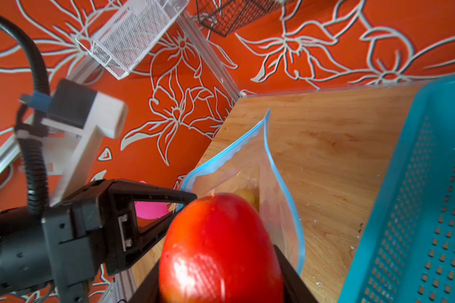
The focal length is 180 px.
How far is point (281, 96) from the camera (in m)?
0.594
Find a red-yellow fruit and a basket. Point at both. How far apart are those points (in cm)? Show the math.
Red-yellow fruit: at (221, 273), depth ≈ 5.7 cm
Basket: at (416, 272), depth ≈ 22.7 cm
Difference across the image ≈ 27.0 cm
Depth difference = 22.7 - 5.7 = 17.0 cm
Distance = sqrt(difference across the image^2 + depth difference^2) = sqrt(27.0^2 + 17.0^2) = 31.9 cm
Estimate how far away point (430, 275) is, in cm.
21.9
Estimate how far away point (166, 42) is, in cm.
60.1
